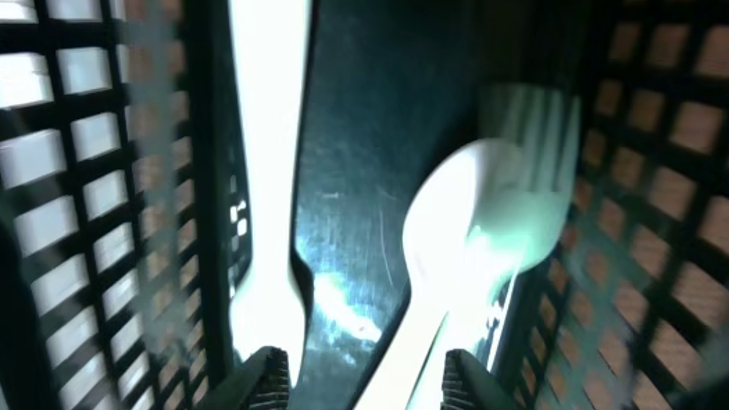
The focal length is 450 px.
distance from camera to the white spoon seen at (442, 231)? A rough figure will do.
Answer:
13 centimeters
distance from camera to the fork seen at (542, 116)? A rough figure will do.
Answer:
12 centimeters
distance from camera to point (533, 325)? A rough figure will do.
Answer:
14 centimeters
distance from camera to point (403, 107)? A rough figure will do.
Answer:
13 centimeters
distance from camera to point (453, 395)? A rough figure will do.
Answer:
9 centimeters
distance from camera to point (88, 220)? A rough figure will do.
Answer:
9 centimeters
